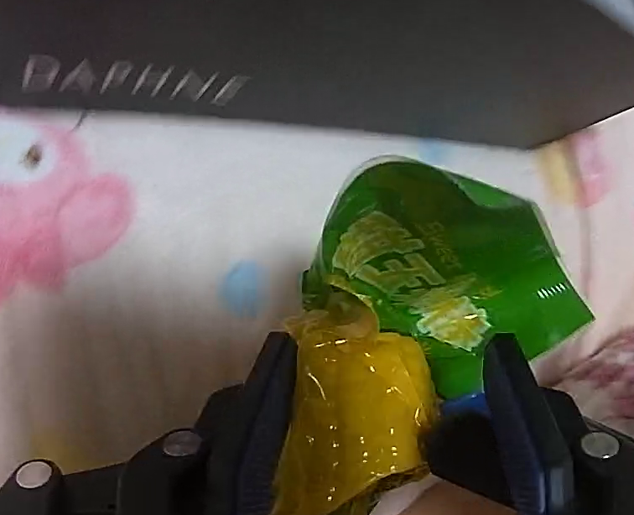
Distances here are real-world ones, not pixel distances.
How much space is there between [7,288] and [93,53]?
75 millimetres

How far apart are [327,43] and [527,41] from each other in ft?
0.260

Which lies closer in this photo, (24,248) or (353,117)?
(24,248)

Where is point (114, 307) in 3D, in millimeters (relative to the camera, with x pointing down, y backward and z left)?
(17, -159, 66)

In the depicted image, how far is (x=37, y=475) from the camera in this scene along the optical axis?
74mm

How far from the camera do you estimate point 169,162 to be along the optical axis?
0.181 metres

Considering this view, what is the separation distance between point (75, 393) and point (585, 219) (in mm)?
324

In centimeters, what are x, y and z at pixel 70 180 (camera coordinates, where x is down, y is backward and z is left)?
(-2.4, -15.7, 8.3)

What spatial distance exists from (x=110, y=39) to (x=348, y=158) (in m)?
0.122

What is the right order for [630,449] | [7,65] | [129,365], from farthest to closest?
[129,365], [7,65], [630,449]

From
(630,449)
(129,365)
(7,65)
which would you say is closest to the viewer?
(630,449)

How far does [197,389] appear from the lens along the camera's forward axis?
0.173 metres

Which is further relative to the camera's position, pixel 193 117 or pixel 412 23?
pixel 193 117

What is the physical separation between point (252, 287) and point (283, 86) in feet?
0.244

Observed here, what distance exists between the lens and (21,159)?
14.7cm

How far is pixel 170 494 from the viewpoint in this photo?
0.070 metres

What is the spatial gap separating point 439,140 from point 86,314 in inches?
7.72

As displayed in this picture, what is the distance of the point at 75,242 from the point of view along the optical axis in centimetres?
15.5

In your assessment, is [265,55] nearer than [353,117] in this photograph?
Yes

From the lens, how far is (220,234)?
18.7 centimetres

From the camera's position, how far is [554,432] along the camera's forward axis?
77 mm

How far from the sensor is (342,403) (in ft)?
0.391

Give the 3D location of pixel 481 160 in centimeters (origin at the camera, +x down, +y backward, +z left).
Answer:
(-5.6, -28.4, -9.5)
